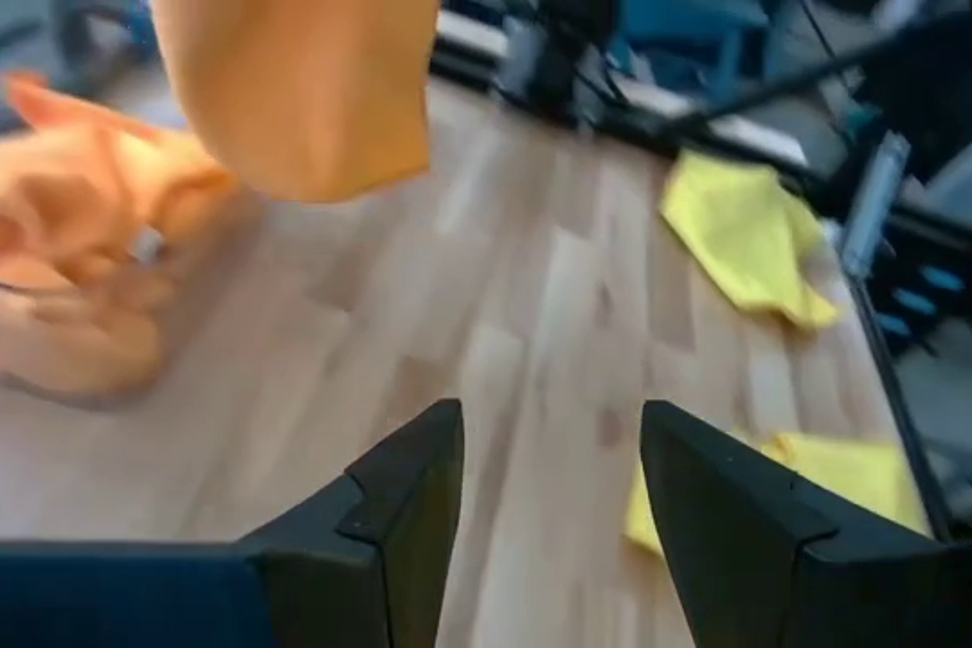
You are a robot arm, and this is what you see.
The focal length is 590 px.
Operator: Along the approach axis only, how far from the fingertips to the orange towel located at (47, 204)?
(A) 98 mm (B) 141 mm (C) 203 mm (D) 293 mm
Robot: C
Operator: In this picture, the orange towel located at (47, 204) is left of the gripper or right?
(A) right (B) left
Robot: B
